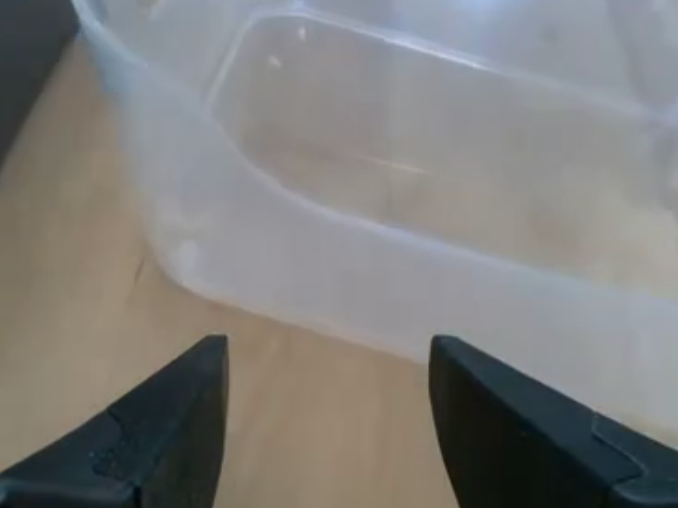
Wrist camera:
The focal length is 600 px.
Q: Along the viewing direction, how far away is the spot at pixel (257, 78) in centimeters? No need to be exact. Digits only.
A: 20
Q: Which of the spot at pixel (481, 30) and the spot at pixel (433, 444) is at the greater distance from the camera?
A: spot at pixel (481, 30)
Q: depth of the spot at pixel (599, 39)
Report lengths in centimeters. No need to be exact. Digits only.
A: 26
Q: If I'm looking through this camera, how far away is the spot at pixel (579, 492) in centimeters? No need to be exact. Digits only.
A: 7
